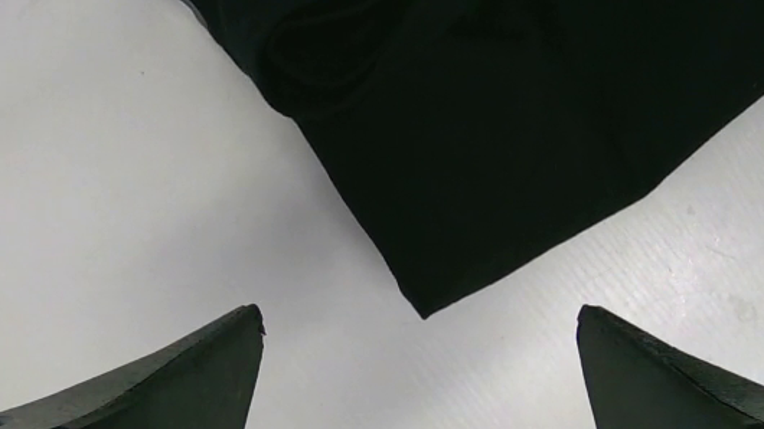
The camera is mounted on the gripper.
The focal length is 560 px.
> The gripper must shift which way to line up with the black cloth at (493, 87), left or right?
right
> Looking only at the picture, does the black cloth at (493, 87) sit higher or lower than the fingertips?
higher
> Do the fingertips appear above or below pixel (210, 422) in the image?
above
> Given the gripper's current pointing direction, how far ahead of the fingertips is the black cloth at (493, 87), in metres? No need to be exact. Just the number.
0.11
